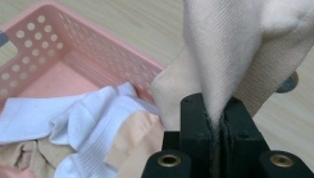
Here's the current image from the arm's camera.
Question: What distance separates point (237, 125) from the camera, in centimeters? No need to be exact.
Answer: Around 8 cm.

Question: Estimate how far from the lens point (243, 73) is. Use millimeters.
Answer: Around 98 mm.

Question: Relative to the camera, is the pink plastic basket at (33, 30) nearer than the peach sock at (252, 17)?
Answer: No.

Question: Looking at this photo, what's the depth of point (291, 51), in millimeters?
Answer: Around 105 mm.

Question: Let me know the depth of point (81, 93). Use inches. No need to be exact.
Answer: Around 14 in.

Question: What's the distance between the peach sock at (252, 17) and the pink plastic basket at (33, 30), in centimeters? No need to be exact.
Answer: Around 32 cm.

